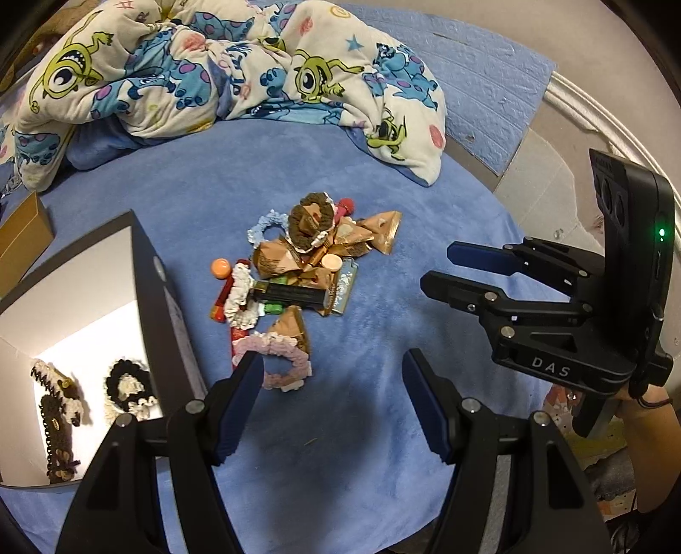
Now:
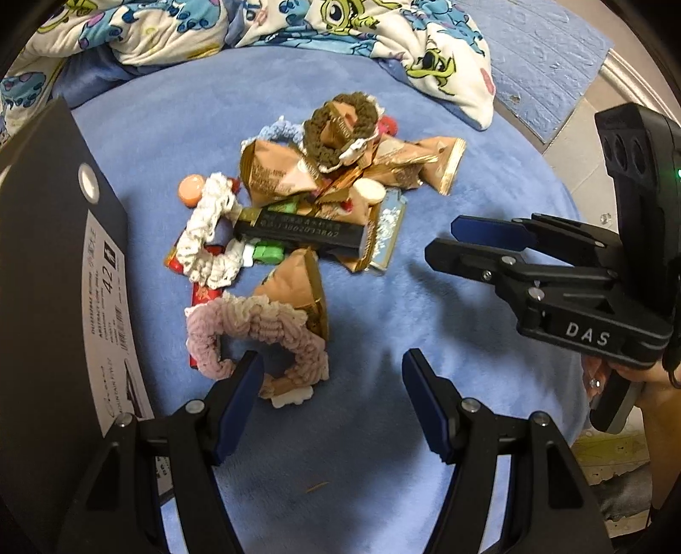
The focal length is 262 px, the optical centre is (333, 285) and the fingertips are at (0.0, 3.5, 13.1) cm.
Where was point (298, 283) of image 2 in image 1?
[291, 324]
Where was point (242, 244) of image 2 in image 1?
[257, 303]
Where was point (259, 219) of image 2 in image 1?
[267, 289]
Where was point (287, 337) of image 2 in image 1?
[287, 351]
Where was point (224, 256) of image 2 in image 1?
[248, 311]
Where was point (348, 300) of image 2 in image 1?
[322, 331]
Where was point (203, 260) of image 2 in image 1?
[238, 314]
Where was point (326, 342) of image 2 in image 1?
[309, 355]
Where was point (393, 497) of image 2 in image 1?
[362, 449]
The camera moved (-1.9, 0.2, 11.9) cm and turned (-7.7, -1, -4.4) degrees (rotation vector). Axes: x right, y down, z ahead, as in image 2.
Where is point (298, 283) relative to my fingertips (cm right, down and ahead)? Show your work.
Match in image 1: (291, 324)
Lens distortion: small
Without the rotation = (291, 324) rotated by (7.7, 1, 4.4) degrees = (295, 285)
Disparity in x = 295 - 298 = -3 px, too small to triangulate
Depth ≈ 12.0 cm
Right of the camera = (x - centre x) · depth / focal length = (298 - 333) · 12.0 / 262 = -1.6 cm
Down from the camera = (y - centre y) · depth / focal length = (283 - 285) · 12.0 / 262 = -0.1 cm
Offset = (right, down, depth) - fingertips = (-1.6, -0.1, 12.0) - (0.0, 3.5, 13.1) = (-1.6, -3.6, -1.1) cm
Between the fingers? no
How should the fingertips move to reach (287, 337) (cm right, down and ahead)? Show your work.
Match in image 1: (287, 351)
Lens distortion: too large to triangulate
Depth ≈ 11.3 cm
Right of the camera = (x - centre x) · depth / focal length = (287 - 333) · 11.3 / 262 = -2.0 cm
Down from the camera = (y - centre y) · depth / focal length = (337 - 285) · 11.3 / 262 = 2.2 cm
Offset = (right, down, depth) - fingertips = (-2.0, 2.2, 11.3) - (0.0, 3.5, 13.1) = (-2.0, -1.3, -1.8) cm
Between the fingers? maybe
